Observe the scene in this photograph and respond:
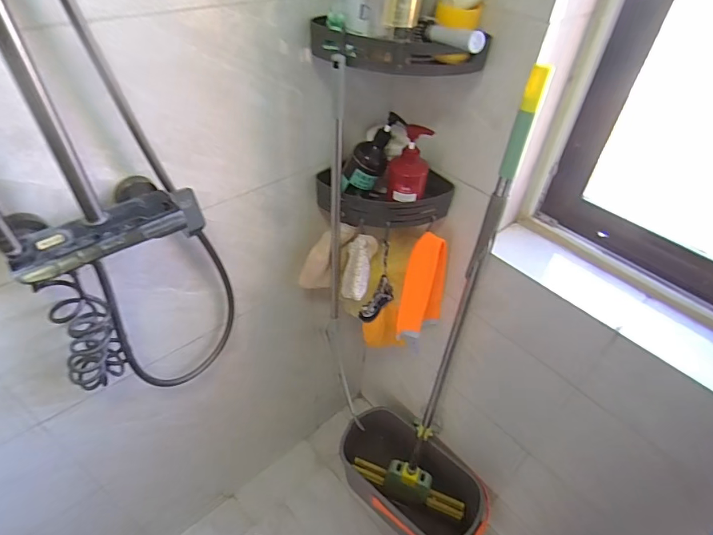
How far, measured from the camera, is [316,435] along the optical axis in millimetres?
1562

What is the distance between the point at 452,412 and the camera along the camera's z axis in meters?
1.27

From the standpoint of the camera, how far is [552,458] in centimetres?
104.8

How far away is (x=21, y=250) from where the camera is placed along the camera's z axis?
1.729 ft

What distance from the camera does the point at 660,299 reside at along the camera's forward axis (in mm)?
840

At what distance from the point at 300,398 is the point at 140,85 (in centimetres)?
109.5

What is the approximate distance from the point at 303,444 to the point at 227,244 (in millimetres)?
981

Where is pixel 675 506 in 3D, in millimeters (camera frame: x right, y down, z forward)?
(624, 468, 828)

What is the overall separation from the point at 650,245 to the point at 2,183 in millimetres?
1133

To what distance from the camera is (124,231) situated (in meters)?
0.57

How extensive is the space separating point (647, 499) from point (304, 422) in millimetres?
998

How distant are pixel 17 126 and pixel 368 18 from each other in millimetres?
501

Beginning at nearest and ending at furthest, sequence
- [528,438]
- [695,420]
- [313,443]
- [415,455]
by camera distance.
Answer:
[695,420] → [528,438] → [415,455] → [313,443]

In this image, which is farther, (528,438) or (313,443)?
(313,443)

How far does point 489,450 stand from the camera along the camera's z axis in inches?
47.75

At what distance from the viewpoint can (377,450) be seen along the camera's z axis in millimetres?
1419

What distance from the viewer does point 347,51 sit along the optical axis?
0.69m

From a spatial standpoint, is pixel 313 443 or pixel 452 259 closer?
pixel 452 259

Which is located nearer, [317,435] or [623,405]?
[623,405]

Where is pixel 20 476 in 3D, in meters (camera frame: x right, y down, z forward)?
(-0.642, 0.400, 0.817)

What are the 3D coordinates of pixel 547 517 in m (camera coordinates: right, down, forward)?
(0.517, 0.676, 1.145)

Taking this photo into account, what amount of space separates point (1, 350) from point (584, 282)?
1.12 metres

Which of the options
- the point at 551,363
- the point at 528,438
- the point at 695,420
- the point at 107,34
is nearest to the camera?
the point at 107,34
